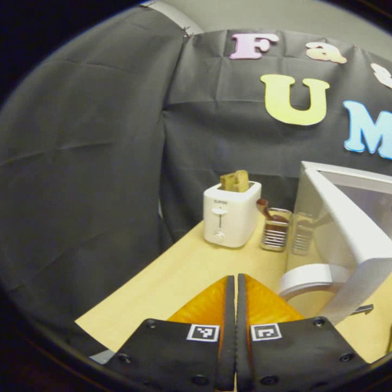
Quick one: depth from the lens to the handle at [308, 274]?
approximately 104 mm
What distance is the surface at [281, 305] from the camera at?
approximately 78 mm
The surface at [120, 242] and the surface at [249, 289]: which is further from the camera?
the surface at [120, 242]
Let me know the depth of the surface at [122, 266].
approximately 717 mm
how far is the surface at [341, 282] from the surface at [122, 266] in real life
approximately 850 mm
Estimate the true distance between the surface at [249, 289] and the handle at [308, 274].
approximately 51 mm
